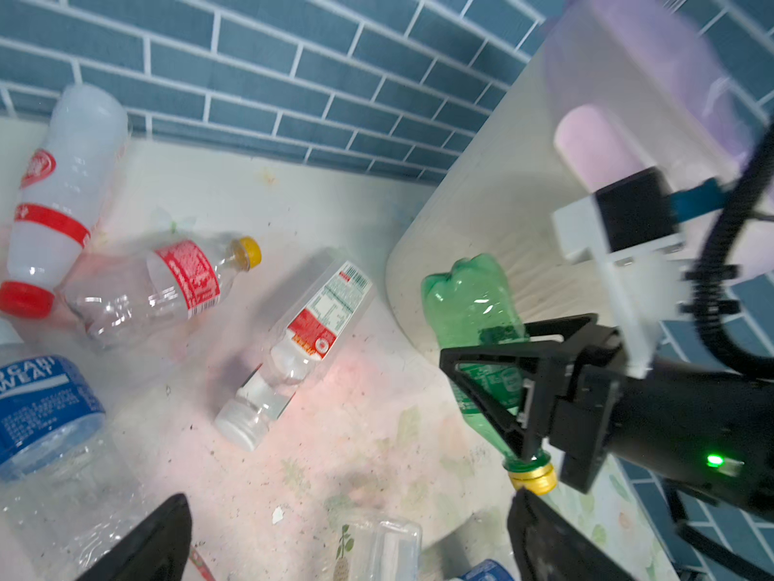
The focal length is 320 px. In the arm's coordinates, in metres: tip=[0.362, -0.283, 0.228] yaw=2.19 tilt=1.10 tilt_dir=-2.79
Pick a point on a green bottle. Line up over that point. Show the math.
Green bottle: pixel (469, 307)
Where the gripper would land: (223, 518)
Offset right in the picture ≈ 0.111 m
Offset up in the picture ≈ 0.115 m
Picture right, in the arm's axes = (cos(yaw), sin(yaw)) = (cos(2.19), sin(2.19)) = (-0.580, 0.814)
Picture up, in the arm's axes = (-sin(yaw), cos(yaw)) = (-0.814, -0.580)
Move = offset right * picture right + offset up * picture up = 0.111 * (-0.580, 0.814) + 0.115 * (-0.814, -0.580) = (-0.158, 0.024) m
New position = tip + move = (0.362, -0.283) + (-0.158, 0.024) = (0.204, -0.259) m
Distance to move = sqrt((-0.158)^2 + 0.024^2) = 0.160 m
Lined up before the move (within 0.02 m)? 0.160 >= 0.02, so no
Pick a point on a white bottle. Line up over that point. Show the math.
White bottle: pixel (62, 201)
Where the gripper would land: (223, 518)
Offset right in the picture ≈ -0.172 m
Offset up in the picture ≈ 0.200 m
Picture right, in the arm's axes = (cos(yaw), sin(yaw)) = (cos(2.19), sin(2.19)) = (-0.580, 0.814)
Picture up, in the arm's axes = (-sin(yaw), cos(yaw)) = (-0.814, -0.580)
Move = offset right * picture right + offset up * picture up = -0.172 * (-0.580, 0.814) + 0.200 * (-0.814, -0.580) = (-0.063, -0.256) m
New position = tip + move = (0.362, -0.283) + (-0.063, -0.256) = (0.299, -0.539) m
Distance to move = sqrt((-0.063)^2 + (-0.256)^2) = 0.264 m
Lined up before the move (within 0.02 m)? 0.264 >= 0.02, so no
